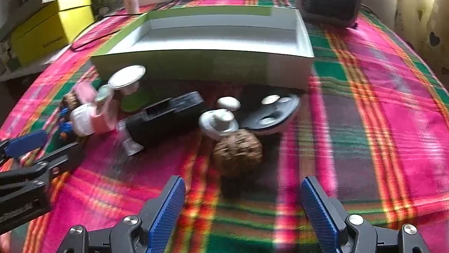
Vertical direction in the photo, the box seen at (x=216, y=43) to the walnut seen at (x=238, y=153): down.
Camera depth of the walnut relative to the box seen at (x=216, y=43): closer.
